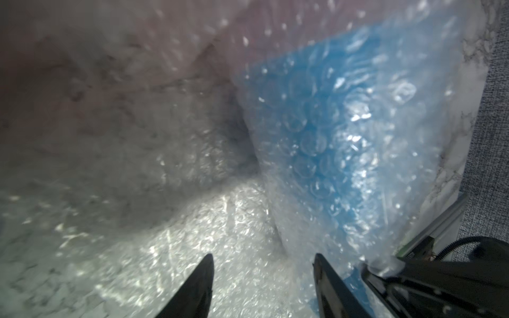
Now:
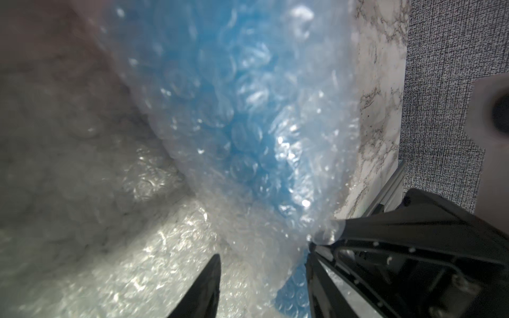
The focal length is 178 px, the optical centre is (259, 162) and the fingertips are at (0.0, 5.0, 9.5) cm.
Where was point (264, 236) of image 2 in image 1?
[318, 243]
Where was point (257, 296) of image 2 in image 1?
[300, 292]
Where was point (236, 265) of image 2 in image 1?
[282, 261]
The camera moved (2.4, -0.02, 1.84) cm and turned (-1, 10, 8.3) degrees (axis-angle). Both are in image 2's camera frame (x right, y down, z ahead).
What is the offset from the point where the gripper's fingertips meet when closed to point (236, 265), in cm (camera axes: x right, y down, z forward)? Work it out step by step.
In image 1: (282, 261)
Lens distortion: small
Corrected for the turn = (282, 261) rotated by (1, -10, -8.3) degrees = (264, 254)
Disparity in x = 264 - 236 = 28 px
Pixels from centre = 264 - 259 = 5 px
Depth = (focal length * move right - pixels from centre * move ahead) / disparity = (178 * 2.4 - 5 * 1.84) / 28 = (427.2 - 9.2) / 28 = 418 / 28 = 14.9 cm
Right of the camera ≈ -2.0 cm
Down from the camera ≈ 8.1 cm
Offset = (right, down, depth) - fingertips = (-2.0, 8.1, 14.9) - (0.0, 5.0, 9.5) = (-2.0, 3.1, 5.4) cm
Is that point where the fingertips would close? no
